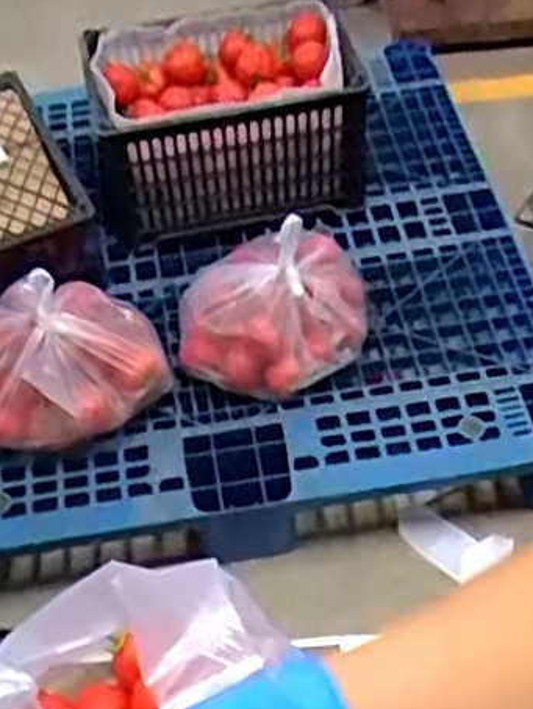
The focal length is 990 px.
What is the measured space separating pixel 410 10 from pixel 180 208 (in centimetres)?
90.7

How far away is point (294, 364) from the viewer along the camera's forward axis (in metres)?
1.55

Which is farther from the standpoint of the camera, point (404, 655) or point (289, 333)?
point (289, 333)

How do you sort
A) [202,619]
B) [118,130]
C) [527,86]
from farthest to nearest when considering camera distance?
[527,86] > [118,130] > [202,619]

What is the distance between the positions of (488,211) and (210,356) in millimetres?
604

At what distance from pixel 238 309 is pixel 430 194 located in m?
0.54

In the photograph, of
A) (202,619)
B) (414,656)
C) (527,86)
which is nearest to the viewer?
(414,656)

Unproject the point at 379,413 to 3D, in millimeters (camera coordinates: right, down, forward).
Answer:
(177, 93, 1554)

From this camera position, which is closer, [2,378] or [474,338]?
[2,378]

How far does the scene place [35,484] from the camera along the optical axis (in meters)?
1.49

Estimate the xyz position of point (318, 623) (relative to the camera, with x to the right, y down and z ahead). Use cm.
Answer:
(8.1, 42.1, 151.6)

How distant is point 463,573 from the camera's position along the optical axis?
1.51 metres

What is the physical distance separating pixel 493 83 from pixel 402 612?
1366 millimetres

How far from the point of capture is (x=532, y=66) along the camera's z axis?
2.31m

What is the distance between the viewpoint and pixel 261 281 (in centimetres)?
152.5

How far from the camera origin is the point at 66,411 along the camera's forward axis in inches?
57.05

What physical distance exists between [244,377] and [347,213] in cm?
44.3

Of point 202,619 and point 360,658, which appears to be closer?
point 360,658

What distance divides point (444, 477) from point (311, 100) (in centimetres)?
65.7

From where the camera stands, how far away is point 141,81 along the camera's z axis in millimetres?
1794

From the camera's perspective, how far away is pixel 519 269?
1.74 metres

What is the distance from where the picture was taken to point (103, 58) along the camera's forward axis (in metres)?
1.76

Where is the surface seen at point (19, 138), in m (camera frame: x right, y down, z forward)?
(-0.431, -0.375, 1.759)
